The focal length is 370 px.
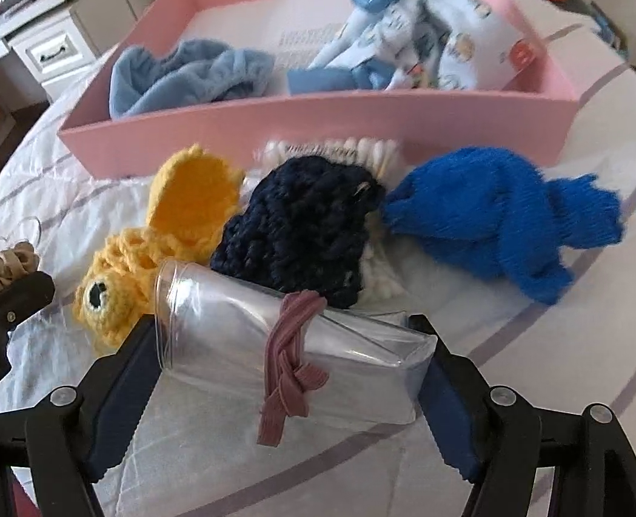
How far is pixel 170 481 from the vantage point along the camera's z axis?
12.5cm

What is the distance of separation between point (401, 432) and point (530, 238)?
0.271 ft

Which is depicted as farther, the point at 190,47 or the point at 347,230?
the point at 190,47

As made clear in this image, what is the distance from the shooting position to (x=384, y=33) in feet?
0.525

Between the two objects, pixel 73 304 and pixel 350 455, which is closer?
pixel 350 455

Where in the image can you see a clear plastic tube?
(228, 330)

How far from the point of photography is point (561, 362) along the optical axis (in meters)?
0.125

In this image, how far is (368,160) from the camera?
163 mm

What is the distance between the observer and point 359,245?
0.130 metres

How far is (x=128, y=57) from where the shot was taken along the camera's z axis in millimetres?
195

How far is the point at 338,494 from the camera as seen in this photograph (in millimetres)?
118

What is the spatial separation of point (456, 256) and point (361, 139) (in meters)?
0.070

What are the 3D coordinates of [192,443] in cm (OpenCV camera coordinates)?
(-4.8, 7.6, 13.2)

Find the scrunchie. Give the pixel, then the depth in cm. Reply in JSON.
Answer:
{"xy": [6, 266], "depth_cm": 14.2}

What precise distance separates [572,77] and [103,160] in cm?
32.3

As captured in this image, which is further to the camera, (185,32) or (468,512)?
(185,32)

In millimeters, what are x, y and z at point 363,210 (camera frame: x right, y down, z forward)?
(16, -16, 130)

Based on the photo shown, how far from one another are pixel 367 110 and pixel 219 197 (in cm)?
7.6

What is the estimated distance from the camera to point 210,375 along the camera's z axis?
0.351 feet
